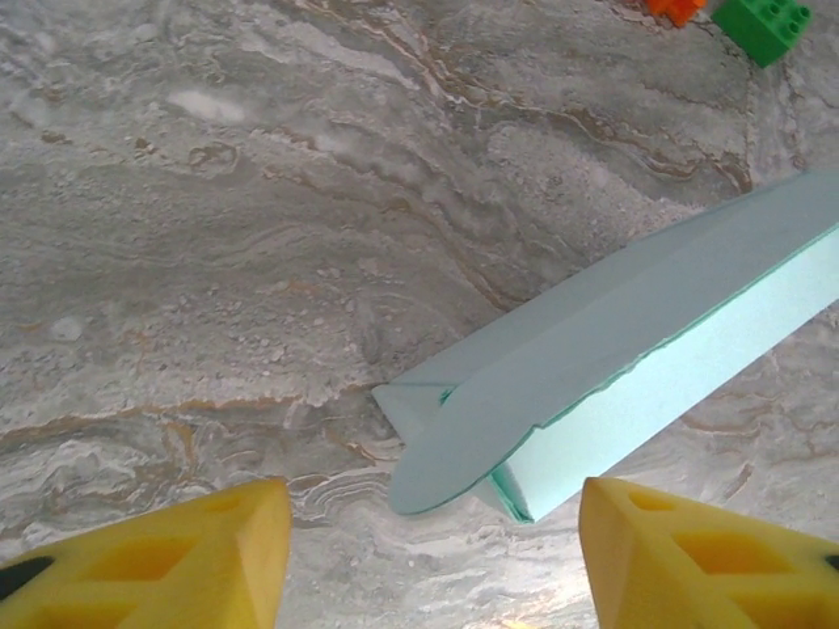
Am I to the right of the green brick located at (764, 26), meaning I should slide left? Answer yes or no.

No

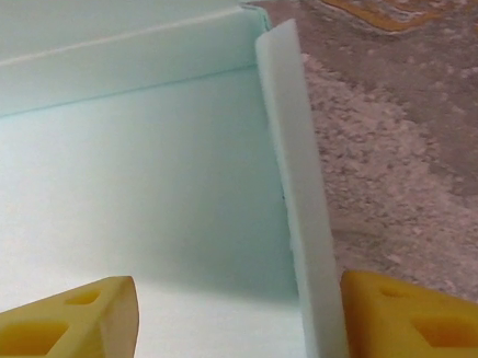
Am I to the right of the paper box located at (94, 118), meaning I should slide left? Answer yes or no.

Yes

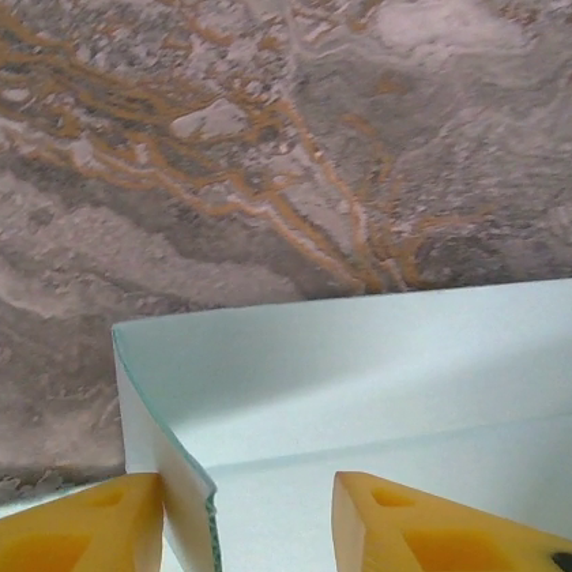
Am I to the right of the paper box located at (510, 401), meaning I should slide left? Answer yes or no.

No

